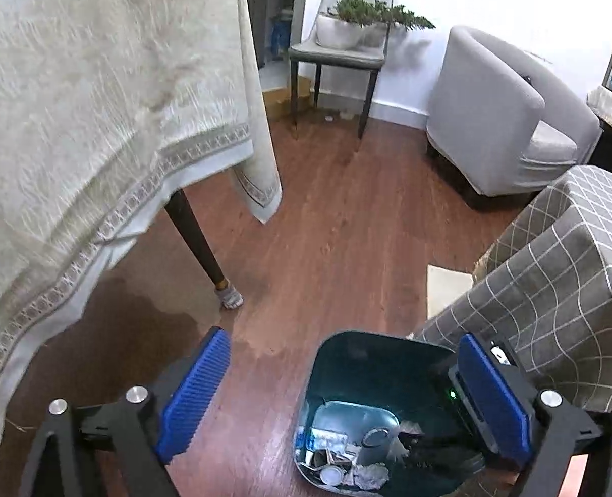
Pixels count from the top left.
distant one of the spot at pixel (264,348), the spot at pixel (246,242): the spot at pixel (246,242)
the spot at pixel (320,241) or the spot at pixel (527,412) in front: the spot at pixel (527,412)
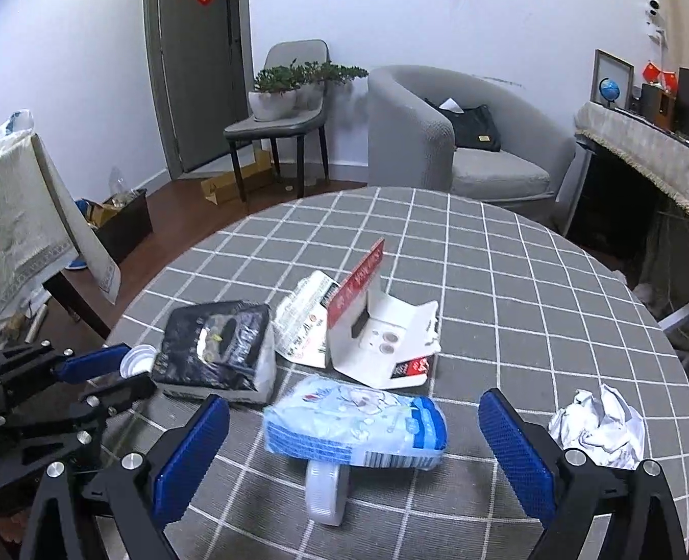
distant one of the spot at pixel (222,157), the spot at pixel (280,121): the spot at pixel (222,157)
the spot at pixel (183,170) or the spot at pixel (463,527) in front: the spot at pixel (463,527)
